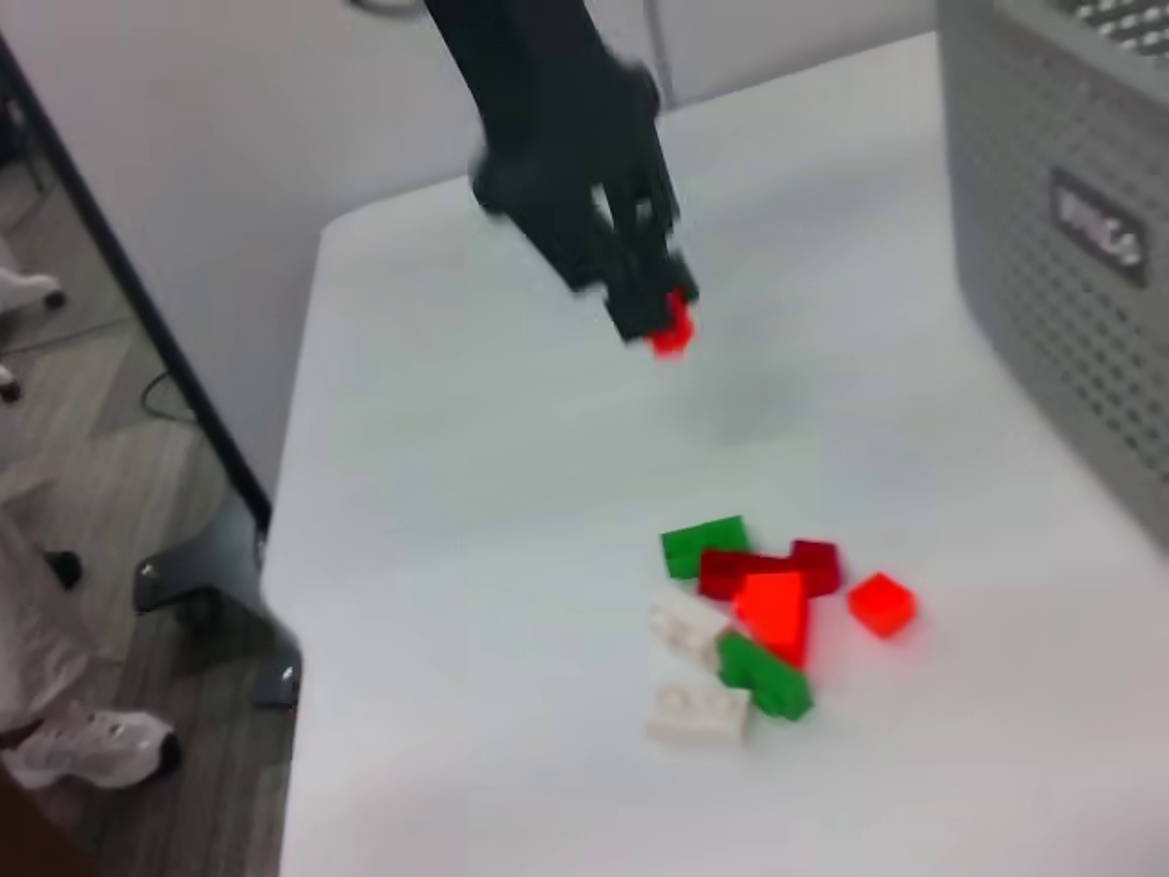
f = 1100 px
**Question:** Estimate how far the red block near (883,603) lies from the small black label near (1085,214) in the physical scene.
**Answer:** 13.3 cm.

**Question:** Looking at the red block near (883,603), how wide is it?
**Answer:** 1.9 cm.

